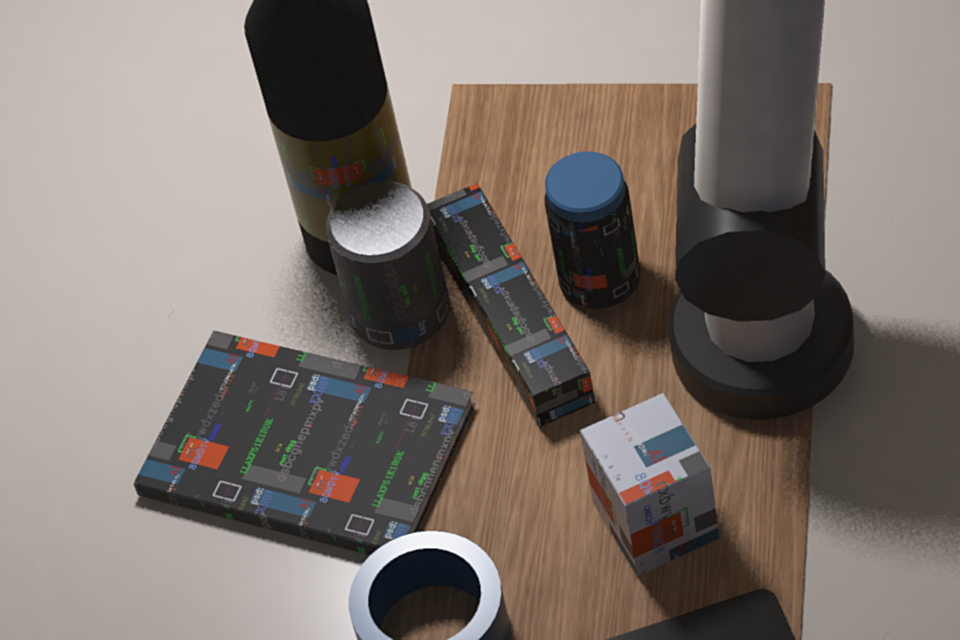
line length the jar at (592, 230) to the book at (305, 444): 25 cm
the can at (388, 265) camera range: 206 cm
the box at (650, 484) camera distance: 194 cm
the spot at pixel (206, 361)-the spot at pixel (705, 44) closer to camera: the spot at pixel (705, 44)
